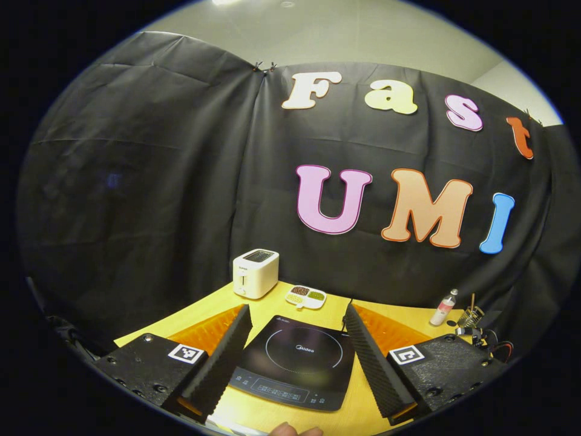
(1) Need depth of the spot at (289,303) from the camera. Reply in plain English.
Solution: I'd estimate 66.4cm.
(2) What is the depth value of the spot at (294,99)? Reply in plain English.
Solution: Close to 83.7cm.
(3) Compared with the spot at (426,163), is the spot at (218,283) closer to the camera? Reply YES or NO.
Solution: NO
